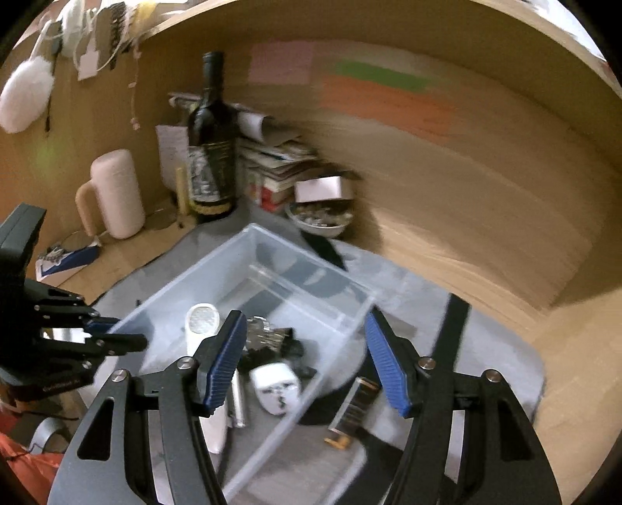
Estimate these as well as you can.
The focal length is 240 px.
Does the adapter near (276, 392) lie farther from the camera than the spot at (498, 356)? No.
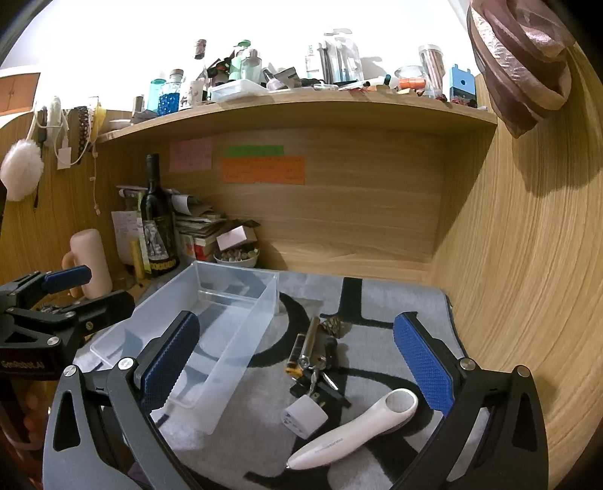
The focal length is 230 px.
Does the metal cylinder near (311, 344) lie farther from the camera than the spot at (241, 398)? Yes.
